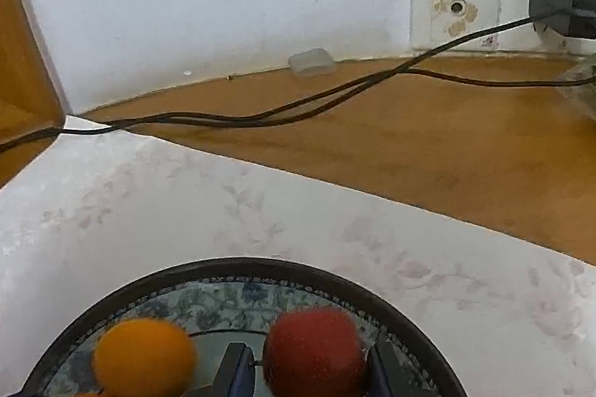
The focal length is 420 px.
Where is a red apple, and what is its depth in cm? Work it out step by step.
Pixel: (316, 359)
Edges: (262, 365), (364, 353)
Apparent span = √((364 − 262)² + (365 − 353)²) = 103 px
Real span ≈ 2.9 cm
Depth = focal length × real span ÷ apparent span = 420 × 2.9 ÷ 103 = 11.8 cm
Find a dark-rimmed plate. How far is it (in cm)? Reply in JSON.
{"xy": [244, 267], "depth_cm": 17.3}
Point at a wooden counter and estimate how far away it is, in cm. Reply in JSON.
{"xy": [448, 151], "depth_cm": 25.5}
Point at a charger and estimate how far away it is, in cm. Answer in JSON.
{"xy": [564, 9], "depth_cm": 25.2}
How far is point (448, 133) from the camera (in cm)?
26.7
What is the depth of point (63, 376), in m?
0.146
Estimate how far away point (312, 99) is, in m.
0.293
